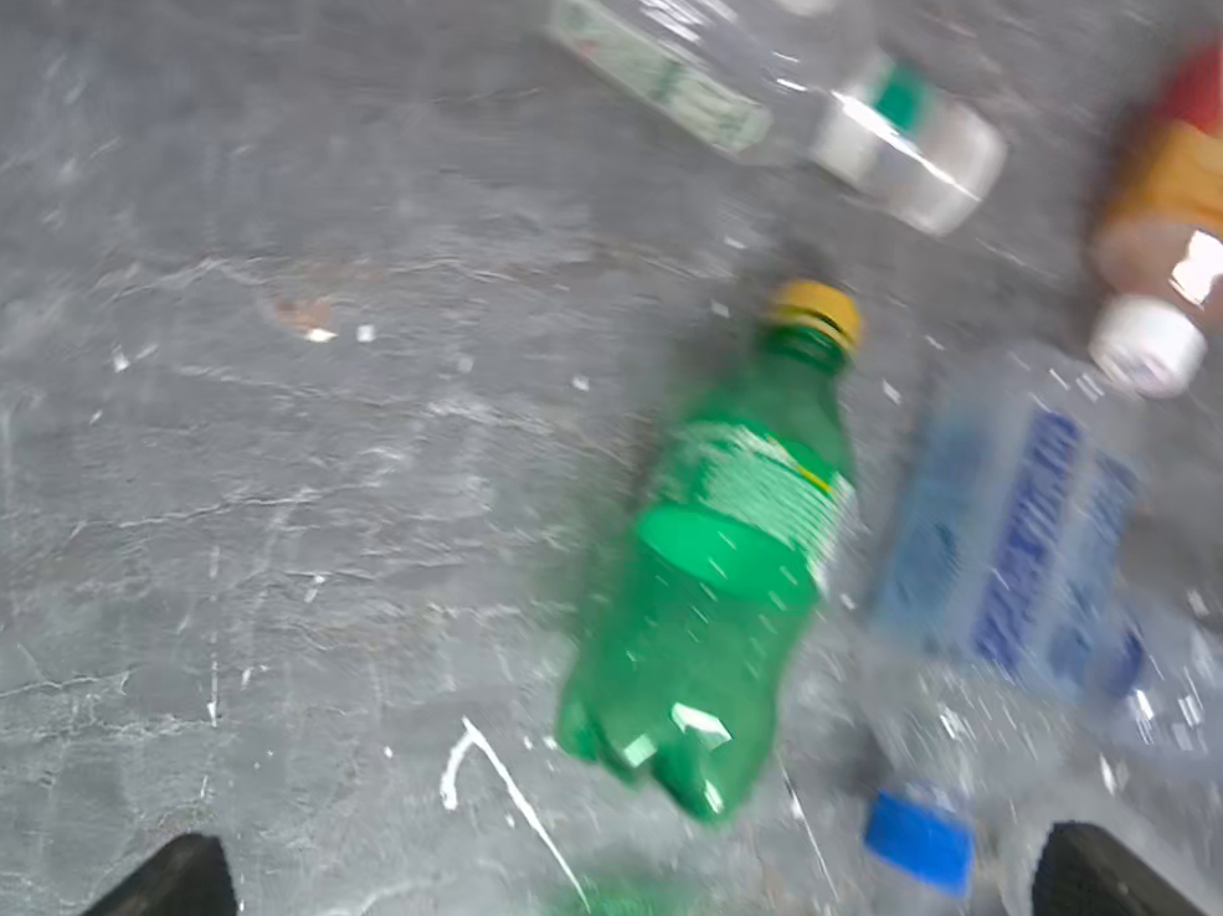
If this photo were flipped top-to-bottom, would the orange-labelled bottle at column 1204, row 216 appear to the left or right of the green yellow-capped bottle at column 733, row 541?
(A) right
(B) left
A
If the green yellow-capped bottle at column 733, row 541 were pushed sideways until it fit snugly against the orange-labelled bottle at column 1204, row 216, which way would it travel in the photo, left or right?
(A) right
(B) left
A
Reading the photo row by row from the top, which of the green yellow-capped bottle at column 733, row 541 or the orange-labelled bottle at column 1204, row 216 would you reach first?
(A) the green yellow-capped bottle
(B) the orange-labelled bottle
B
